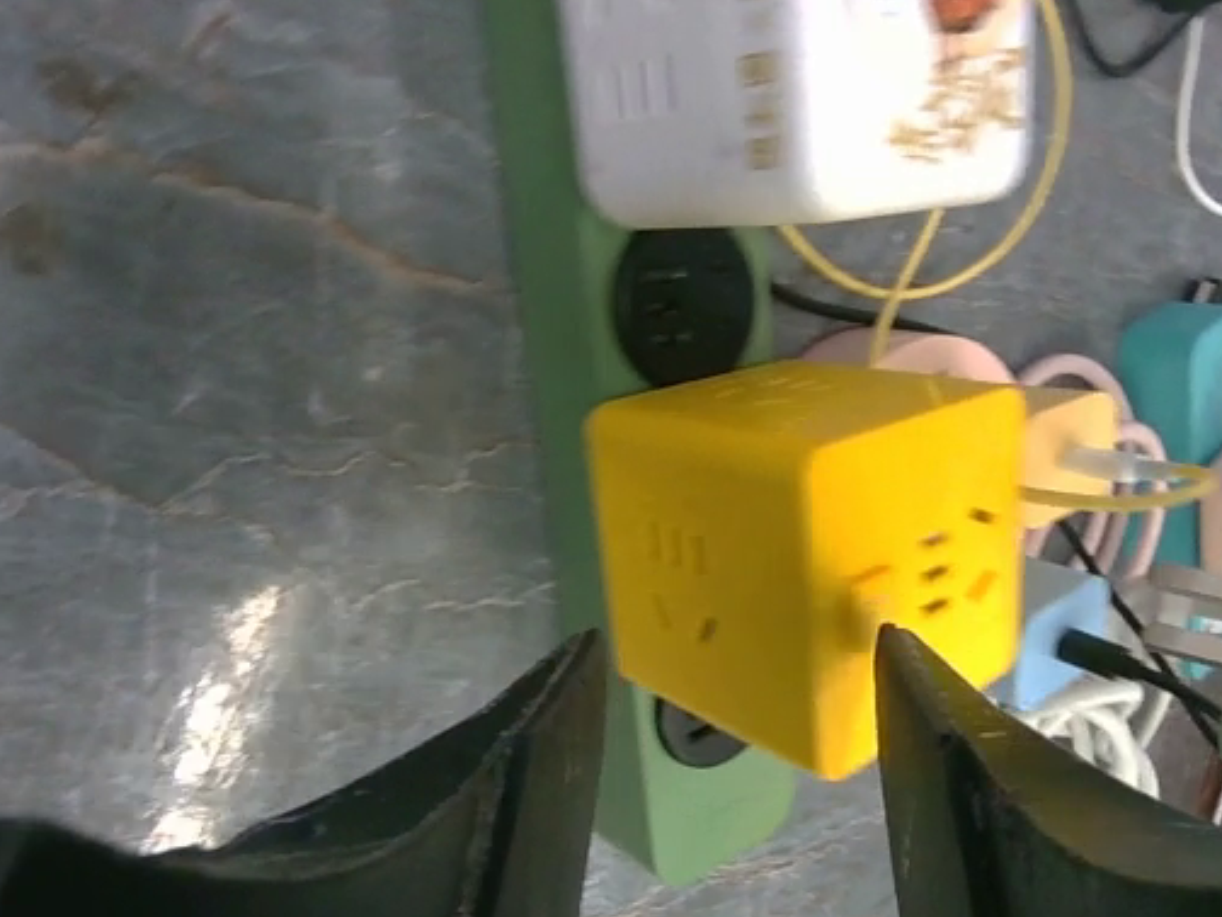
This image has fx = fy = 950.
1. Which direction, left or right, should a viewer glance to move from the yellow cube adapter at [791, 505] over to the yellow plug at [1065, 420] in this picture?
right
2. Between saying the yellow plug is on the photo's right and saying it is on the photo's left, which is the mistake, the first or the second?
the second
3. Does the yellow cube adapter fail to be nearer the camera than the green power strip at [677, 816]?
no
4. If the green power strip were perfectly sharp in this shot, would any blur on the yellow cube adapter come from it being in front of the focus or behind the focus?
in front of the focus
